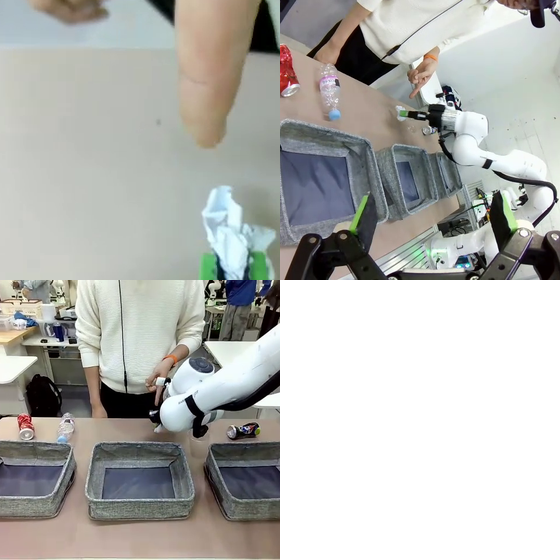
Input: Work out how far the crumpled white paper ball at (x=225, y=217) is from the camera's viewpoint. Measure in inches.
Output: From the look of it, the crumpled white paper ball at (x=225, y=217) is 5.8 inches from the camera.
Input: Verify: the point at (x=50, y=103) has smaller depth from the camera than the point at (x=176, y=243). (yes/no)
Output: no
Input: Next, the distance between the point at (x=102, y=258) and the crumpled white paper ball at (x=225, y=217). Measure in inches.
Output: As the crow flies, the point at (x=102, y=258) to the crumpled white paper ball at (x=225, y=217) is 4.4 inches.
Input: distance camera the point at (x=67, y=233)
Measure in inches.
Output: The point at (x=67, y=233) appears at a camera distance of 9.7 inches.
